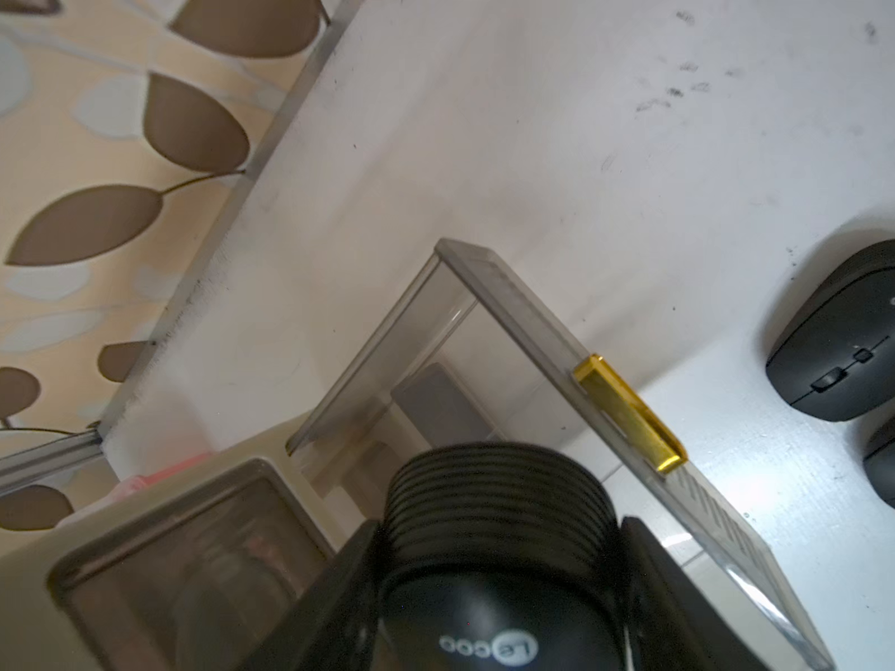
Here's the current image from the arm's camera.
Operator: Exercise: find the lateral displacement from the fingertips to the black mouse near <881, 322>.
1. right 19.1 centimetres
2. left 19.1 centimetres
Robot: 1.
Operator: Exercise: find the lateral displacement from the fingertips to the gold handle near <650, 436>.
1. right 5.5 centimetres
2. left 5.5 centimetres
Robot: 1.
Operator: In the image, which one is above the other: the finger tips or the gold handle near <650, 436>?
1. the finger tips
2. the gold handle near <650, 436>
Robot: 2.
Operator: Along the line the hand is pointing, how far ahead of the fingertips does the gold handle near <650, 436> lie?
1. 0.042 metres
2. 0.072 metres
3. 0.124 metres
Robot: 1.
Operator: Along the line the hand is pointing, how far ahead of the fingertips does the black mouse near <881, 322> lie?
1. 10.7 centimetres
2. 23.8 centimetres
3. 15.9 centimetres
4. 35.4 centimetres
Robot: 1.
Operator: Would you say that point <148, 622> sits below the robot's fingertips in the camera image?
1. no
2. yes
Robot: 2.
